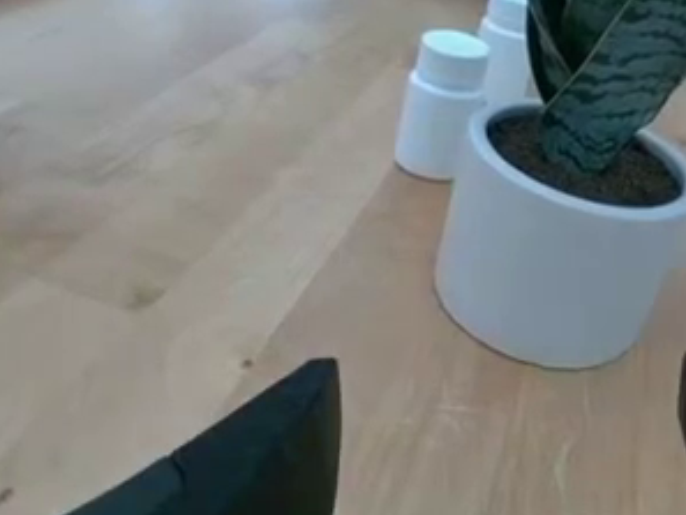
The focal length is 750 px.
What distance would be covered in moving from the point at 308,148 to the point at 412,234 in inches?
3.45

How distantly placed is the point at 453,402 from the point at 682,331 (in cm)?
12.0

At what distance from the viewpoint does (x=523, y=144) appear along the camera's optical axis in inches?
11.19

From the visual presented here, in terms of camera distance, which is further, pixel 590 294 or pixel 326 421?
pixel 590 294

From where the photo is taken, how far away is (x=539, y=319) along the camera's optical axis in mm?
278

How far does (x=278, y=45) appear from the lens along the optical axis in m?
0.518

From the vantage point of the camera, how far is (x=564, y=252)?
25.9 centimetres

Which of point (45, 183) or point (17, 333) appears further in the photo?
point (45, 183)

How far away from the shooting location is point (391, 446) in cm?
24.9

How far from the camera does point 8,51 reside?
454 millimetres

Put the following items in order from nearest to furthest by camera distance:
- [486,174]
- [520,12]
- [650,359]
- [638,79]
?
[638,79]
[486,174]
[650,359]
[520,12]

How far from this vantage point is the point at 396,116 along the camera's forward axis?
45.2cm

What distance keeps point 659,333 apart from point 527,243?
9.3 cm

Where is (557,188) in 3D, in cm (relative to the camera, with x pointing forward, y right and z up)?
(26.7, 7.9, 2.5)

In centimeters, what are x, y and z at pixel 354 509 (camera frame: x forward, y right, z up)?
(22.8, 0.4, -7.6)

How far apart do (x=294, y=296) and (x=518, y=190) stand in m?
0.101

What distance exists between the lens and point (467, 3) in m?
0.663

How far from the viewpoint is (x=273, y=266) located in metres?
0.320

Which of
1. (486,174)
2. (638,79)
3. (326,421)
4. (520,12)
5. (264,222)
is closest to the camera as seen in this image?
(326,421)

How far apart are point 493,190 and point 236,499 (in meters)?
0.213

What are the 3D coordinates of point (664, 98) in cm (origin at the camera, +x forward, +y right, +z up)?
(24.1, 10.9, 5.4)

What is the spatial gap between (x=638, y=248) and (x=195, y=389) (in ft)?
0.530

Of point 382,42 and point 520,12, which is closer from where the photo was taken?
point 520,12
